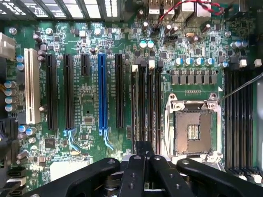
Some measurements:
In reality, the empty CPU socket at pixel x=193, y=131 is 0.05 m wide.
